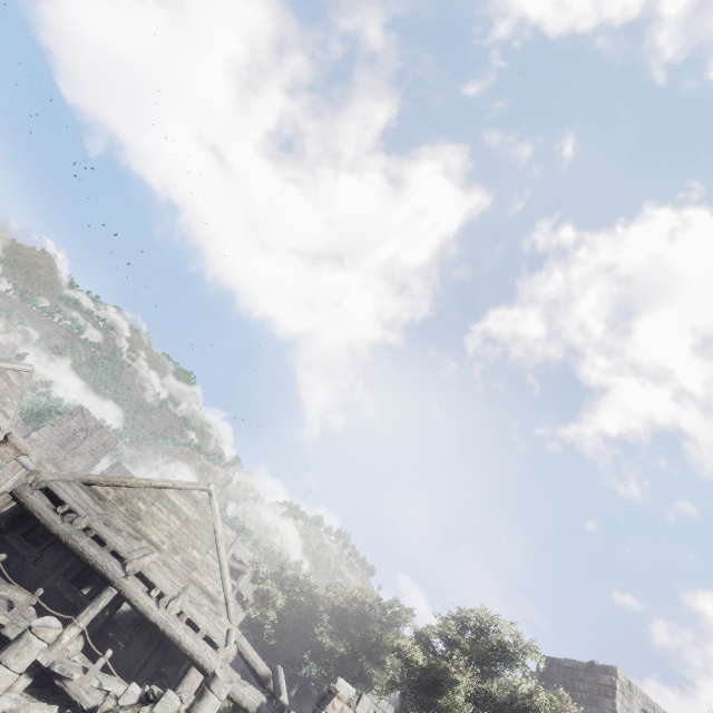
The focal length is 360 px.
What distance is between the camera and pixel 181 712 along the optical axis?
28.8 feet

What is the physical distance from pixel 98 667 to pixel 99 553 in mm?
2986

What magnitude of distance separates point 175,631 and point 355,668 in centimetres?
1423

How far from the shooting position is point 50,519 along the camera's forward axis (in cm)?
1135

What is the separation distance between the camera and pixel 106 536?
1187 centimetres

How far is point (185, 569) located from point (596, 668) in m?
18.9

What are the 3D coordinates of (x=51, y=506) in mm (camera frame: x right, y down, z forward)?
(-10043, 4939, 11750)

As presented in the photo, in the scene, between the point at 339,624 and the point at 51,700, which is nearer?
the point at 51,700

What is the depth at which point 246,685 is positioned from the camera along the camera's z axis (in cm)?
1123

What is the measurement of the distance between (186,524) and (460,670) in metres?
11.4

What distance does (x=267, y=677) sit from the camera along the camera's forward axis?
13203mm

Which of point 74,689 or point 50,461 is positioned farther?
point 50,461

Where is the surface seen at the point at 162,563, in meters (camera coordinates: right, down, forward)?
(-7.37, 7.83, 13.51)

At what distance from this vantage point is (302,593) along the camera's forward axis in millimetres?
24969

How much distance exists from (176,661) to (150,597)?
16.6 meters

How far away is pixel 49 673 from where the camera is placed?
9492 millimetres

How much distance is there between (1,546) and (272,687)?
1070 centimetres

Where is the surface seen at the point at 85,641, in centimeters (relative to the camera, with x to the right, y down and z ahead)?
(-874, 918, 1149)

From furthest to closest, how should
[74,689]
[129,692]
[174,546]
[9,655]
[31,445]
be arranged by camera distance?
[31,445] → [174,546] → [74,689] → [129,692] → [9,655]

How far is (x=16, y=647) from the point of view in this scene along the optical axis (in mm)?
6578

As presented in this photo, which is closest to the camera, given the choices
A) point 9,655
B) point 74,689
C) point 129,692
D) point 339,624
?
point 9,655

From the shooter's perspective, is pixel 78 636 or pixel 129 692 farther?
pixel 78 636

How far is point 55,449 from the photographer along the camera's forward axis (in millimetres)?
37312
